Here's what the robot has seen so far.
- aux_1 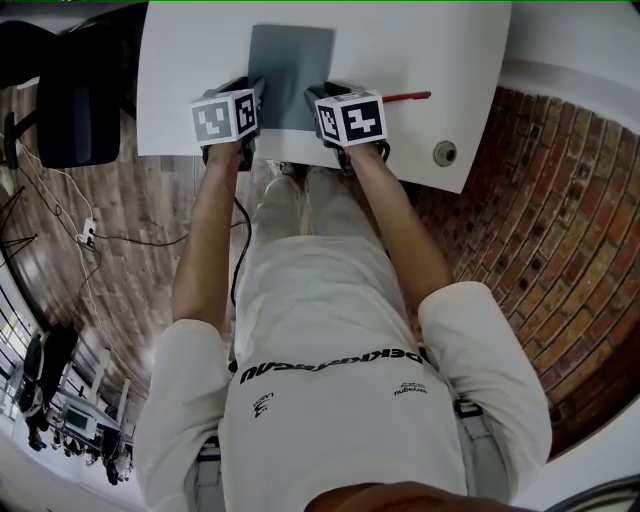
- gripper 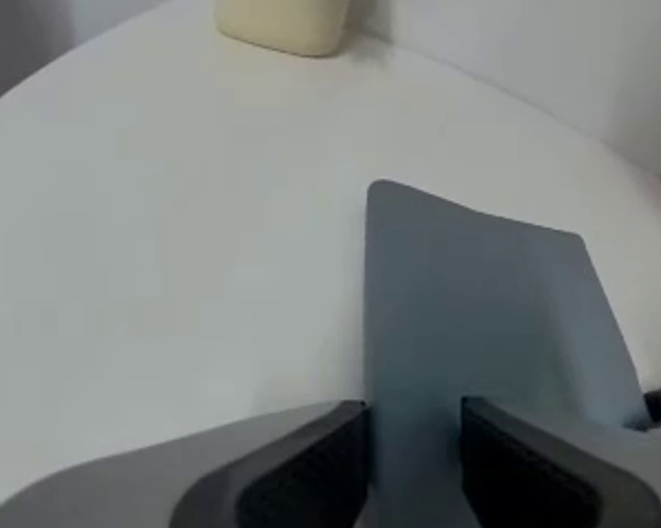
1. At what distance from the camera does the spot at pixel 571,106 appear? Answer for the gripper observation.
38.2 centimeters
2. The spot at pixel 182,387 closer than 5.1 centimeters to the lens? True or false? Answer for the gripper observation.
false
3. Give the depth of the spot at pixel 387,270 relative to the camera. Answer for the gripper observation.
13.2 centimeters
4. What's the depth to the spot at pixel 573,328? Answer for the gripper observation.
12.7 centimeters
